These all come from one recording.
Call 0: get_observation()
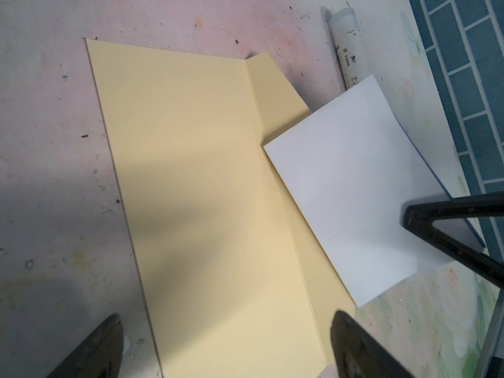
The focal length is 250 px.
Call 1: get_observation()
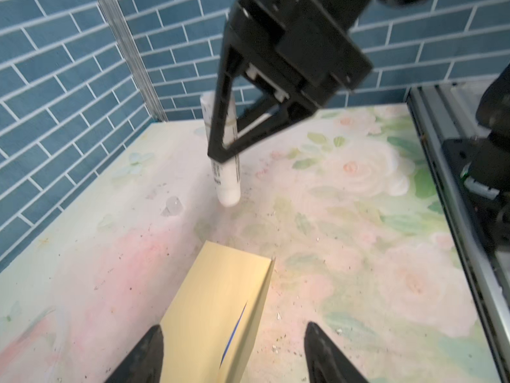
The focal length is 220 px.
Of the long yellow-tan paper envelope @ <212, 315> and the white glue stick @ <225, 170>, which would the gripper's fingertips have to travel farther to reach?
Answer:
long yellow-tan paper envelope
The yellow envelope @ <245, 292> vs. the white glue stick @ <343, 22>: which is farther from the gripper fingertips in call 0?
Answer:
white glue stick
